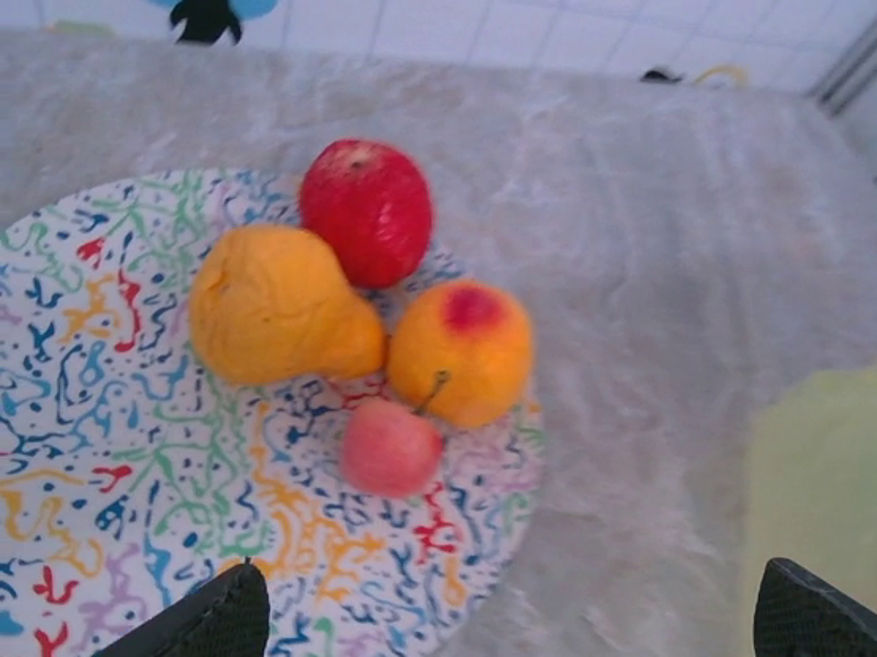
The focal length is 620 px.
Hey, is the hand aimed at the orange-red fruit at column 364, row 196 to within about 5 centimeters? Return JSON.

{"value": false}

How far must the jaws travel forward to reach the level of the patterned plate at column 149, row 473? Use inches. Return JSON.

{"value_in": 5.0}

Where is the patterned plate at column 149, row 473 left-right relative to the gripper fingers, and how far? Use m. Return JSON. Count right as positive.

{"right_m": -0.140}

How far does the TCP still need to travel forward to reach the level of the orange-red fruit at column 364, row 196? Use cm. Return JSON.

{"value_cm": 20.5}

